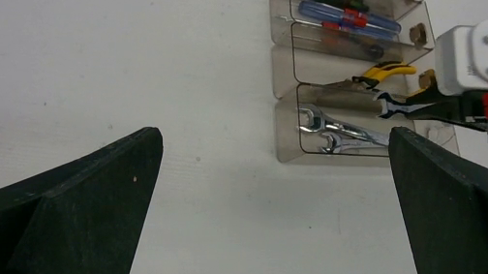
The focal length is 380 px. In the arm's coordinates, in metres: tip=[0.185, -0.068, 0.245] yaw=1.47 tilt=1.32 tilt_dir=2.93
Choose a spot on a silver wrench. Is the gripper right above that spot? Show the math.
Silver wrench: pixel (320, 123)
Going straight down, the gripper lands at: (175, 209)
Offset right in the picture: about 0.165 m
Offset up in the picture: about 0.112 m
Picture right, in the arm's axes = (cos(yaw), sin(yaw)) = (cos(1.47), sin(1.47)) = (0.101, 0.995)
Picture up, in the arm's axes = (-sin(yaw), cos(yaw)) = (-0.995, 0.101)
Move = offset right * picture right + offset up * picture up = 0.165 * (0.101, 0.995) + 0.112 * (-0.995, 0.101) = (-0.095, 0.175) m
Goal = tip + move = (0.185, -0.068) + (-0.095, 0.175) = (0.090, 0.107) m
Length of the move = sqrt((-0.095)^2 + 0.175^2) = 0.199 m
Lined up (within 0.02 m)? 0.199 >= 0.02, so no
